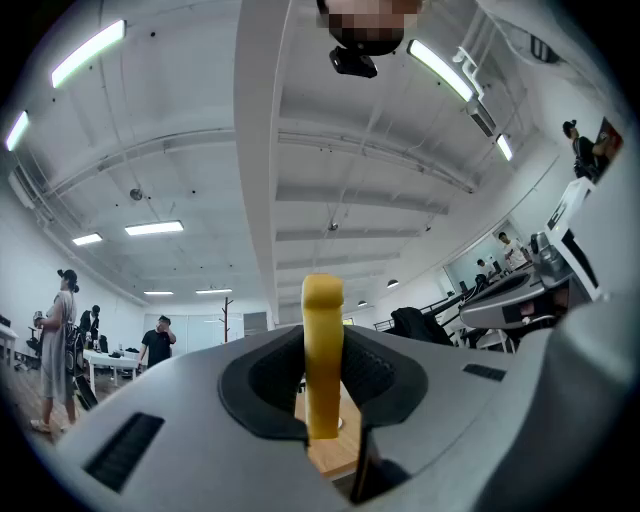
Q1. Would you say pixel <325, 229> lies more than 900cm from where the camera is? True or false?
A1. False

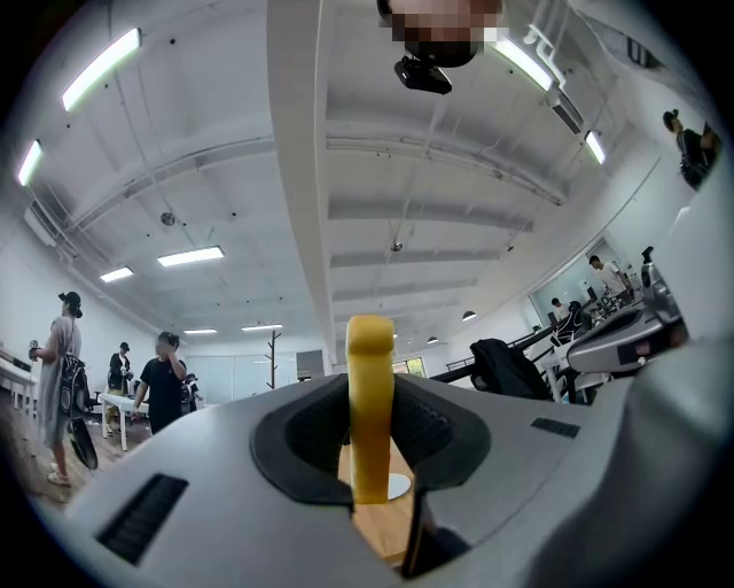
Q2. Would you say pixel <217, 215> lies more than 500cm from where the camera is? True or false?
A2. False

